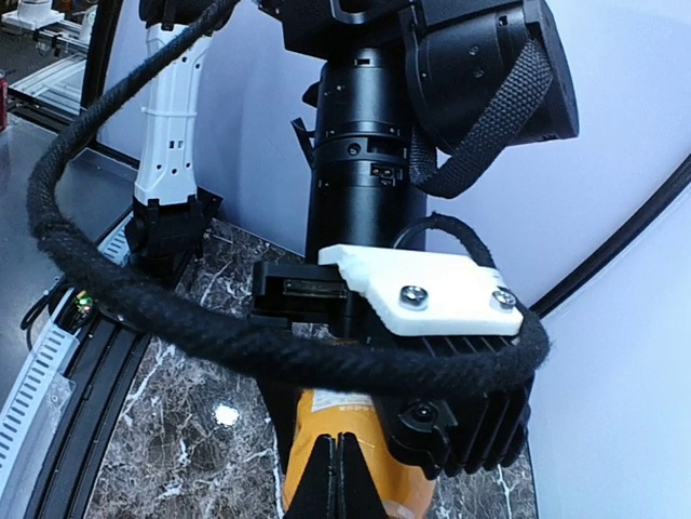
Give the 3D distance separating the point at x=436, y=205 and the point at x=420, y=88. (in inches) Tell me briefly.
approx 20.2 in

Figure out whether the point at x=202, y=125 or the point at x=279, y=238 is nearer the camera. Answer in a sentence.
That would be the point at x=202, y=125.

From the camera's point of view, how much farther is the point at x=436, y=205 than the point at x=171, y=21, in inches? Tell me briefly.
Around 13.2 in deeper.

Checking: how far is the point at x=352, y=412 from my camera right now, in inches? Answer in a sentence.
I'd say 4.4 in.

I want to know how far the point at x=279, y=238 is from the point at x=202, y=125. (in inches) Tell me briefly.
Around 10.2 in.

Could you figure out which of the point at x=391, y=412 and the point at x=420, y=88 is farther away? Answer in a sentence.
The point at x=420, y=88 is more distant.

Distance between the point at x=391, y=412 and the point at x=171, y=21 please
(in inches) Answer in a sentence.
They're about 15.0 in apart.

